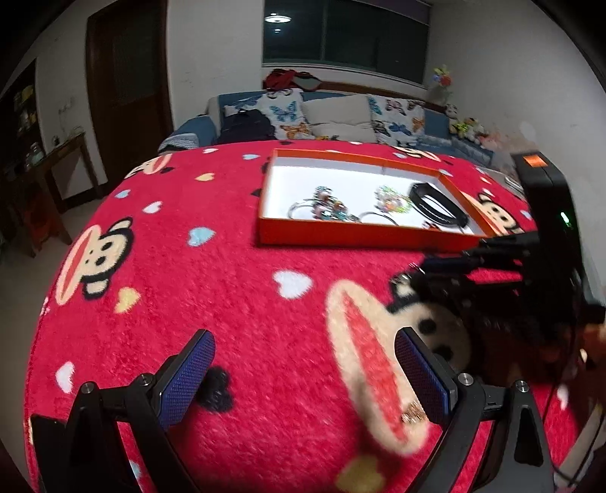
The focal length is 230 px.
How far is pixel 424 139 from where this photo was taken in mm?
1792

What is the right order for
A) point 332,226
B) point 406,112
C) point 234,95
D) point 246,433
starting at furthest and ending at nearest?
point 406,112
point 234,95
point 332,226
point 246,433

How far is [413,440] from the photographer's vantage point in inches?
4.24

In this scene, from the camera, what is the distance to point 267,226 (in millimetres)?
211

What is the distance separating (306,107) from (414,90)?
1.746 metres

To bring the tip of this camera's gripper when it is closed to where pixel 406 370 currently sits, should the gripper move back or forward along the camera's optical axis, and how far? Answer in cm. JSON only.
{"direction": "back", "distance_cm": 3.3}

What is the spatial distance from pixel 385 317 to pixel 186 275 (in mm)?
179

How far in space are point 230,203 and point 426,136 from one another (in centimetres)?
229.6

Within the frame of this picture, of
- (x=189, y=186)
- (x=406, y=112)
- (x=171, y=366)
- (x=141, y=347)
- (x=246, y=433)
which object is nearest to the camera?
(x=171, y=366)

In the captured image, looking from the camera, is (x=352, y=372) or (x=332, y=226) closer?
(x=352, y=372)

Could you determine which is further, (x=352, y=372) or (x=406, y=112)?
(x=406, y=112)

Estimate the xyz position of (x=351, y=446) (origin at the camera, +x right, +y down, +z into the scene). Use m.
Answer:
(0.029, 0.112, 0.109)

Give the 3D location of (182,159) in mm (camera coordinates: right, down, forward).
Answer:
(-258, -220, 409)

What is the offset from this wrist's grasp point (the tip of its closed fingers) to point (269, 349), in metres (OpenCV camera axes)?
(-0.024, 0.025, 0.025)

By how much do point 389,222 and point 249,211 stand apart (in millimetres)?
171

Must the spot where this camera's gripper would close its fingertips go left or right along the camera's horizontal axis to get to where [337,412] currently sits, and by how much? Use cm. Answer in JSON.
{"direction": "right", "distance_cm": 2.1}

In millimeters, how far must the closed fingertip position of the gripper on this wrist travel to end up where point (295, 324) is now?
42

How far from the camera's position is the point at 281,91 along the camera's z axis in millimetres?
1413

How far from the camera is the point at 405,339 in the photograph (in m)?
0.102

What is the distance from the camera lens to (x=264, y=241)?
0.224 m

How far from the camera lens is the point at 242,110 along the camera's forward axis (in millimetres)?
1371

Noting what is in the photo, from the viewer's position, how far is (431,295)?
0.631 feet

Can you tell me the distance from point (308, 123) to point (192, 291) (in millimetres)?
1772

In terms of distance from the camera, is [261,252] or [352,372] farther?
[261,252]

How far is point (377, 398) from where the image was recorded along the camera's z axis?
0.431ft

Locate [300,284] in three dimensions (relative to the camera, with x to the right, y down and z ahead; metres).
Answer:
(-0.003, 0.017, 0.197)

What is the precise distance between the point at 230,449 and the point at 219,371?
0.056 metres
